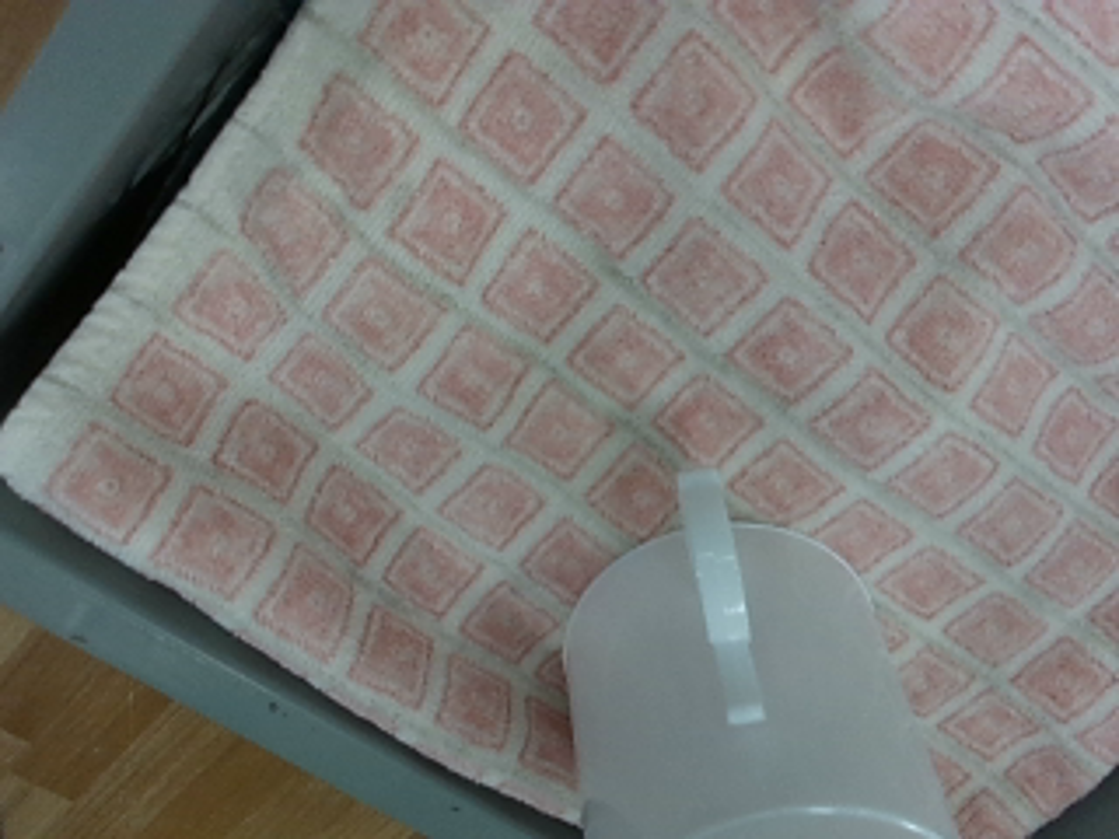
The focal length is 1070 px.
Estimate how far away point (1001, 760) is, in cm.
26.6
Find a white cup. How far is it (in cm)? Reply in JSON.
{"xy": [739, 707], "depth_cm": 17.7}
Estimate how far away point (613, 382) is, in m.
0.215
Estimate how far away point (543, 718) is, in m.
0.245
